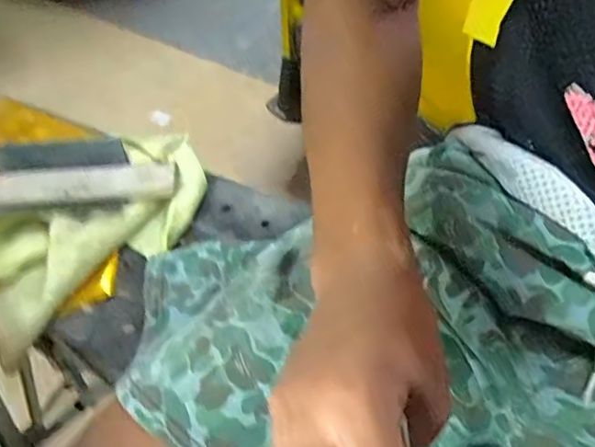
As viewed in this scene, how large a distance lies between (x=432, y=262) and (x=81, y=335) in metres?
0.341

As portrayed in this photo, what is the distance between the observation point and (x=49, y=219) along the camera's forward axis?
2.053 feet

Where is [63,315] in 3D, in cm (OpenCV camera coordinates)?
(-22.5, 8.8, 56.0)

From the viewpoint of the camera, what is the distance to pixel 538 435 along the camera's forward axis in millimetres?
367

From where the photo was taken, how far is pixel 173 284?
1.807 ft

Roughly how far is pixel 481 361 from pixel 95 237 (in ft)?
1.289

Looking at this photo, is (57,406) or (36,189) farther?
(57,406)

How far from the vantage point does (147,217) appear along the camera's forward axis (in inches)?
24.54

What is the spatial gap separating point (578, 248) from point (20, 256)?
1.675 ft

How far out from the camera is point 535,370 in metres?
0.348

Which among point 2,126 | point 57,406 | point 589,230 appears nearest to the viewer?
point 589,230

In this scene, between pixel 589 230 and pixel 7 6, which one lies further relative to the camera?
pixel 7 6

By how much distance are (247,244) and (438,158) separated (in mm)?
216

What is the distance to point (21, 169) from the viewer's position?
2.108 feet

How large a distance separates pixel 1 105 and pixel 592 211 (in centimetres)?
72.3

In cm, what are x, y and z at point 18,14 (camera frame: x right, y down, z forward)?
(-117.2, -87.8, 244.7)

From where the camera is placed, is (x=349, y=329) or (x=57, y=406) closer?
(x=349, y=329)

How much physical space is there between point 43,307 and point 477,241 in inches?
16.17

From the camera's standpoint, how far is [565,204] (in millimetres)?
366

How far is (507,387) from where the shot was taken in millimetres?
368

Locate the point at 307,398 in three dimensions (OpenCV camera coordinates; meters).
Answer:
(0.004, 0.071, 0.239)

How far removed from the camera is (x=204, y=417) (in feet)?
1.245

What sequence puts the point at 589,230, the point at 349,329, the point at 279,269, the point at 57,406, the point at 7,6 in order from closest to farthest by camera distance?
the point at 349,329 → the point at 589,230 → the point at 279,269 → the point at 57,406 → the point at 7,6
